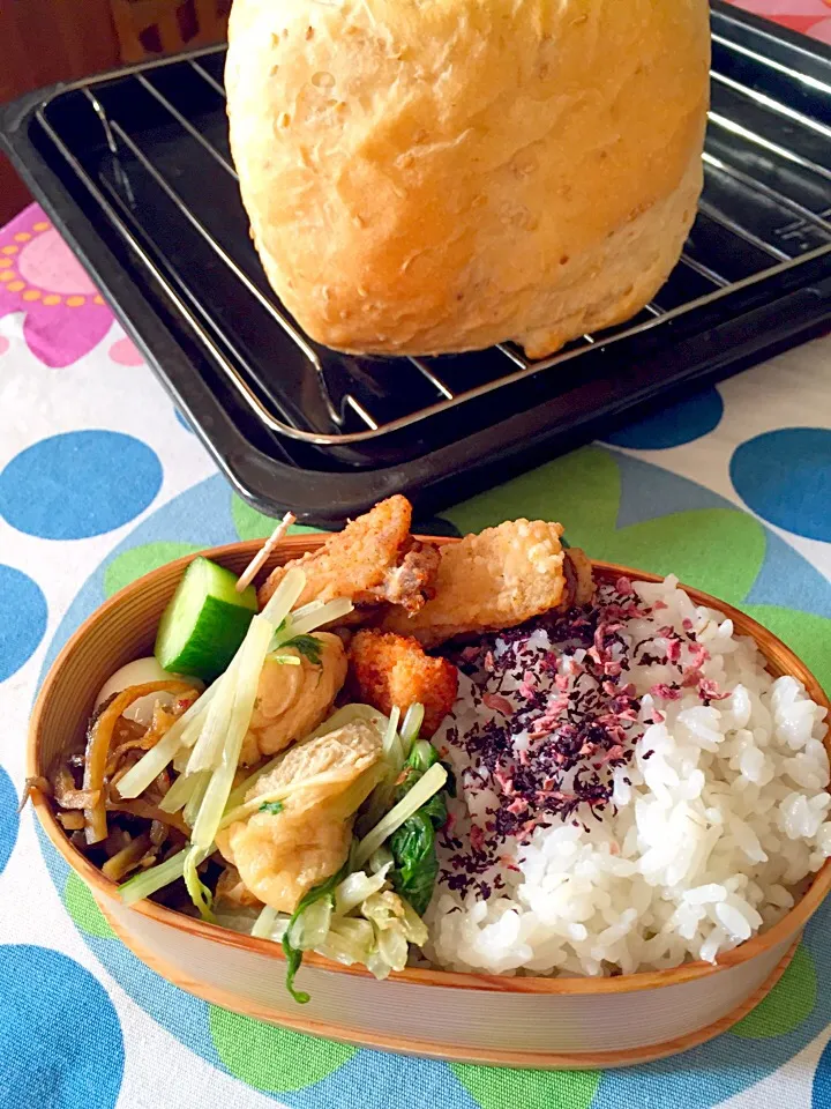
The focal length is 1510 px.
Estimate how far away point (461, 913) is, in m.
0.299
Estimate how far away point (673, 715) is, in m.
0.317
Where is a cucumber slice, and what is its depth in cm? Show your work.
Position in the image: (204, 622)
Opposite edges: (182, 672), (225, 570)
Size in the image = sqrt((225 - 182)**2 + (672 - 570)**2) = 111 px
True size ~ 2.4 cm
Depth = focal length * true size / size in the image = 1510 * 2.4 / 111 = 32.6 cm
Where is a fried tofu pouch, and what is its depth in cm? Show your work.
Position in the image: (305, 816)
Opposite edges: (252, 892), (367, 726)
Size in the image = sqrt((367 - 252)**2 + (892 - 726)**2) = 202 px
True size ~ 3.9 cm
Depth = focal length * true size / size in the image = 1510 * 3.9 / 202 = 29.2 cm
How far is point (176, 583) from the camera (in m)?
0.340
